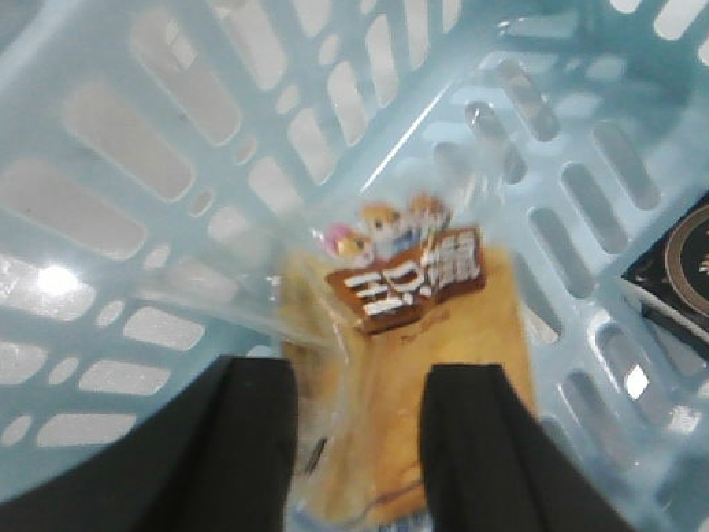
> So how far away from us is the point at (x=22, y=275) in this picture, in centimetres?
About 14.8 cm.
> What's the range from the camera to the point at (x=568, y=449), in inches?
About 9.6 in.
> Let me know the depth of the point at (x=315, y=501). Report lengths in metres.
About 0.201 m.
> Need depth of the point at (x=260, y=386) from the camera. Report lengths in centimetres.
About 10.6 cm.
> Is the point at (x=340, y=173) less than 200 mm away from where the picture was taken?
Nope.
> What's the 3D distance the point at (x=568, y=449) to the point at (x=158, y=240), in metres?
About 0.162 m.
